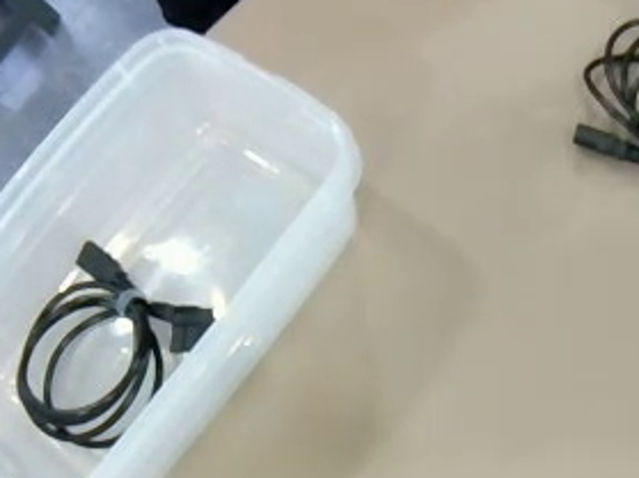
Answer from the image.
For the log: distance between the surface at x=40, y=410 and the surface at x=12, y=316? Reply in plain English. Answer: About 9.1 centimetres, straight-line.
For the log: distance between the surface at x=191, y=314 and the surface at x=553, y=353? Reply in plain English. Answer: About 25.8 centimetres, straight-line.
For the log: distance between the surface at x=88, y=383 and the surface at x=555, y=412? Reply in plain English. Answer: About 35.1 centimetres, straight-line.
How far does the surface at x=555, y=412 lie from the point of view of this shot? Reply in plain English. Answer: Around 54.1 centimetres.
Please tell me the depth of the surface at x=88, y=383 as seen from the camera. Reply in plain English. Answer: Somewhere near 62.1 centimetres.
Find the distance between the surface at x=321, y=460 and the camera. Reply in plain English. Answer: I'd estimate 56.7 centimetres.
